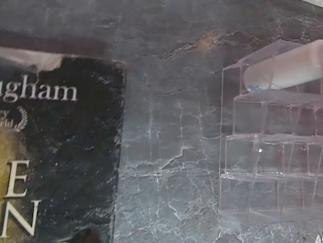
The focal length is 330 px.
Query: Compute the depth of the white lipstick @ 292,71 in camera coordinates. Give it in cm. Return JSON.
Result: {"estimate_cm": 17.2}
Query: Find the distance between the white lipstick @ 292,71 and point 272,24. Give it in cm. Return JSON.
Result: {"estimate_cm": 10.3}
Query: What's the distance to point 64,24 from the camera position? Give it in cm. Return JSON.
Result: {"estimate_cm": 21.5}
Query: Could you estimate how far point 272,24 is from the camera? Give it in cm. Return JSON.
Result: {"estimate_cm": 26.0}
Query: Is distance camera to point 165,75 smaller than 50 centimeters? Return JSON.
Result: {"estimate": true}
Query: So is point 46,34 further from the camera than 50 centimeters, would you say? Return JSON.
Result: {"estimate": false}
